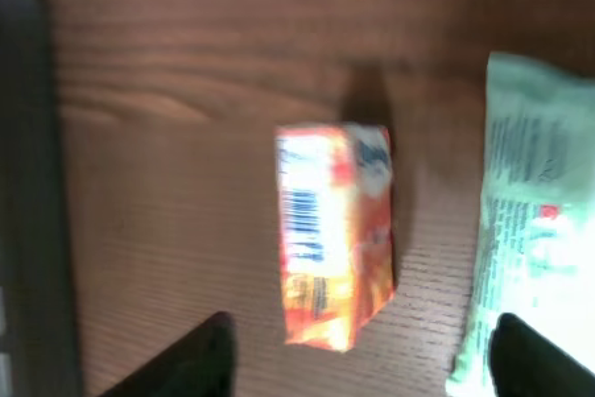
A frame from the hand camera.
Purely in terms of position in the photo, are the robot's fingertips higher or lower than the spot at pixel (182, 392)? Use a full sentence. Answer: The robot's fingertips are higher in the photo.
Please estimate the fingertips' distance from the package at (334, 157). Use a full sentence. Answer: The package at (334, 157) lies roughly 0.054 m from the fingertips.
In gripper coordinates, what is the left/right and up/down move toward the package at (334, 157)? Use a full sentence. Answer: The alignment correction needed for the package at (334, 157) in gripper coordinates is 0.007 m left and 0.023 m up.
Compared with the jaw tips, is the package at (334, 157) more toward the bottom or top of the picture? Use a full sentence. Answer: The package at (334, 157) is nearer the top of the picture than the jaw tips.
